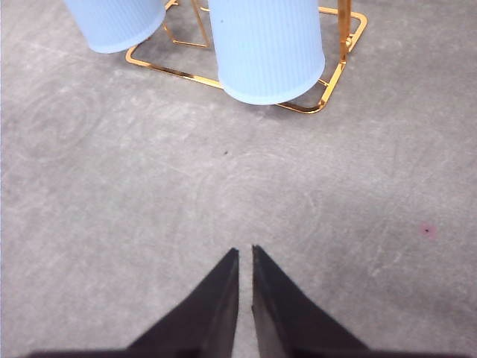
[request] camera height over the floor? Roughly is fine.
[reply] 23 centimetres
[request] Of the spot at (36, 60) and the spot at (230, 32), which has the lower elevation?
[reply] the spot at (36, 60)
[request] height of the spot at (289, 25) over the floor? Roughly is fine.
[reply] 9 centimetres
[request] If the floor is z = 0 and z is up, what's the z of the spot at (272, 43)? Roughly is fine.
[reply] 8 centimetres
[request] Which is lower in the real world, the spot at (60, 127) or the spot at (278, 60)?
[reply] the spot at (60, 127)
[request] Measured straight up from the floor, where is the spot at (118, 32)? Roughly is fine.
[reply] 6 centimetres
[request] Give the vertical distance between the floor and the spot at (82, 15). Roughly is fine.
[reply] 8 centimetres
